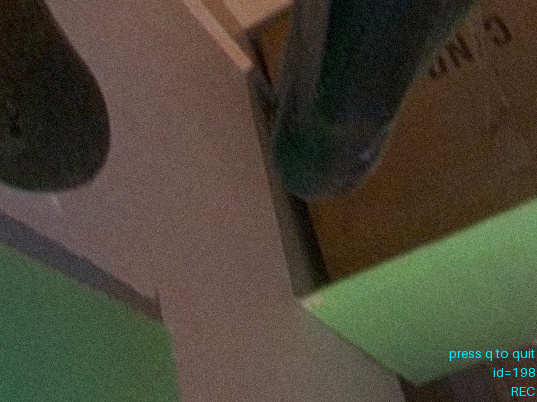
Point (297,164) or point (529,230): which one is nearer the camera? point (297,164)
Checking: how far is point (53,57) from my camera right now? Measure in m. 0.089 m
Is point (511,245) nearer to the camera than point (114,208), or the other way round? point (114,208)
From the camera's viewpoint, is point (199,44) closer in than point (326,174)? no
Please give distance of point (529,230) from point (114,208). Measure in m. 0.491 m
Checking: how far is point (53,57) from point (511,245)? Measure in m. 0.749 m
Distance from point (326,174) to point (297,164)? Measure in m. 0.004 m
